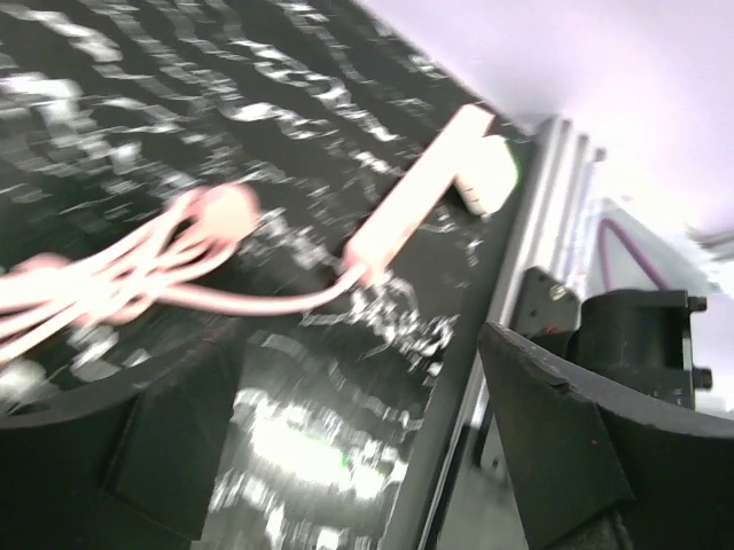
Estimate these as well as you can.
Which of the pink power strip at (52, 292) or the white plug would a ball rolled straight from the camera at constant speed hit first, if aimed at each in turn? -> the pink power strip
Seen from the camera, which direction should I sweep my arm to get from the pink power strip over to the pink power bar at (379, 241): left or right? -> right
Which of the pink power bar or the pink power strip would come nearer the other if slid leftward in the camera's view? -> the pink power bar
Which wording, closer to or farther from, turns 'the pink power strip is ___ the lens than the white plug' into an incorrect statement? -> farther from
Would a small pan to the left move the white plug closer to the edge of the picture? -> yes
